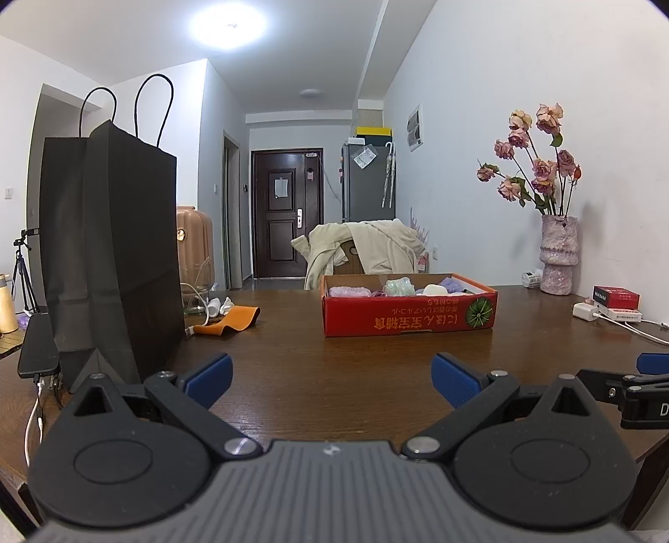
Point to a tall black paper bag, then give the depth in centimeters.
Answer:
(111, 255), 27.1 centimeters

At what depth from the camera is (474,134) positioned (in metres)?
1.39

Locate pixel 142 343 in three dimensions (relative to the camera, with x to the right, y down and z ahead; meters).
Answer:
(-0.235, 0.080, 0.327)

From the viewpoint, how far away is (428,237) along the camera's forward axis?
2264 mm

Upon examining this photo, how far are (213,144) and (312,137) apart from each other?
2029mm

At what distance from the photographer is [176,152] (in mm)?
2592

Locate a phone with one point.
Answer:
[39, 347]

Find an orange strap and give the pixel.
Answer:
(228,322)

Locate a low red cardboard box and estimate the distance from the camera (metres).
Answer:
(408,320), 0.525 metres

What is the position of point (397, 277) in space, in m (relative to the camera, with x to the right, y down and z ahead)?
(0.151, -0.002, 0.742)

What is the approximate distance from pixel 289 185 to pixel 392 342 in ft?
15.23

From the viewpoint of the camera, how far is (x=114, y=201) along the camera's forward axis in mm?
273

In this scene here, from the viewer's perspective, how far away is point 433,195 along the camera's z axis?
209.9 centimetres

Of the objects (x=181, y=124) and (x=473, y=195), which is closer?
(x=473, y=195)

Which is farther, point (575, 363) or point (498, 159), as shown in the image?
point (498, 159)

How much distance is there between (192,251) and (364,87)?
339.3 cm

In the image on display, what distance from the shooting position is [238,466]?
0.05m

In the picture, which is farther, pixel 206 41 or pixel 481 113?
pixel 206 41

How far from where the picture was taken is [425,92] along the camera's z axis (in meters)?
2.00

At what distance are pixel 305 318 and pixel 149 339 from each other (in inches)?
13.43

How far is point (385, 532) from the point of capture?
0.04 metres
